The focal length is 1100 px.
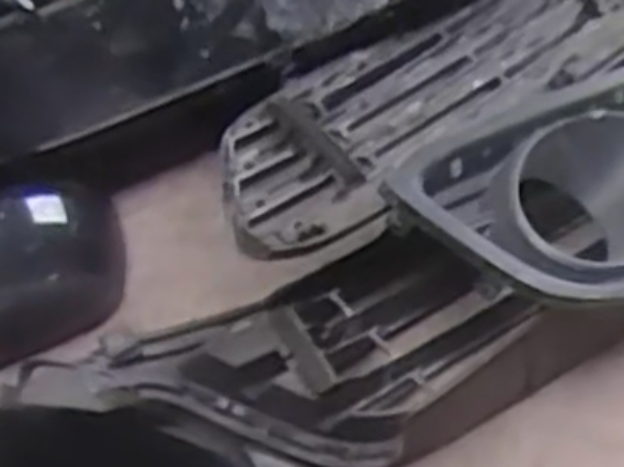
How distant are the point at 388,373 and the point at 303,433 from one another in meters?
0.074

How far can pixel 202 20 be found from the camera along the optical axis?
874 millimetres

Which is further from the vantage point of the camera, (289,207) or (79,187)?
(79,187)

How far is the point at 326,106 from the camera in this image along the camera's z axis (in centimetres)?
85.7

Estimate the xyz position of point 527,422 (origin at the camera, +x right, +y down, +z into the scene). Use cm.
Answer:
(16.1, 14.2, 80.9)

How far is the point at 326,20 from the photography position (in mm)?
860

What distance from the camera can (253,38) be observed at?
86.7cm

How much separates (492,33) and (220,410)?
0.380 m

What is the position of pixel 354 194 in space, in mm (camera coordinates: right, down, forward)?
(29, -27, 757)

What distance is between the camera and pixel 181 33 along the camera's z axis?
860 millimetres

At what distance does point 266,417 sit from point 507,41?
364 millimetres

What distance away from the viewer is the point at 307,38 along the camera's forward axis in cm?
86.6

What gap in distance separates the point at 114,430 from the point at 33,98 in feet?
0.845

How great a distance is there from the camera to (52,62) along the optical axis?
2.842 ft

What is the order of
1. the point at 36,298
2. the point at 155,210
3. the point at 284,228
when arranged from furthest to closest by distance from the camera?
the point at 155,210 > the point at 36,298 > the point at 284,228

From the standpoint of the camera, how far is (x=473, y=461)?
79.8cm

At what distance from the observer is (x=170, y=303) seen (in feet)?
2.871

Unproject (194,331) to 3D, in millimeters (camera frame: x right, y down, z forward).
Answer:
(-83, 70, 789)

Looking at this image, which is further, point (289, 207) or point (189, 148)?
point (189, 148)

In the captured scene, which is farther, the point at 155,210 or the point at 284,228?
the point at 155,210

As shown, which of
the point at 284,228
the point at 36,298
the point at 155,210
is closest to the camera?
the point at 284,228

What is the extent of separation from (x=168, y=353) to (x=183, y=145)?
0.198m

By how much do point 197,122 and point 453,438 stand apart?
321mm
